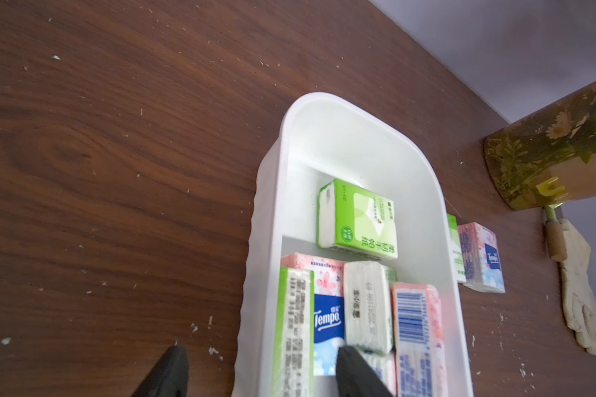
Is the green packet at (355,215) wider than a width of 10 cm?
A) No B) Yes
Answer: A
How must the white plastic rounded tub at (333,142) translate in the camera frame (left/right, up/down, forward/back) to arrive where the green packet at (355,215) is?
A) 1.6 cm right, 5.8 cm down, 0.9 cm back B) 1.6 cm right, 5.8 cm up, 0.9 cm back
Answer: A
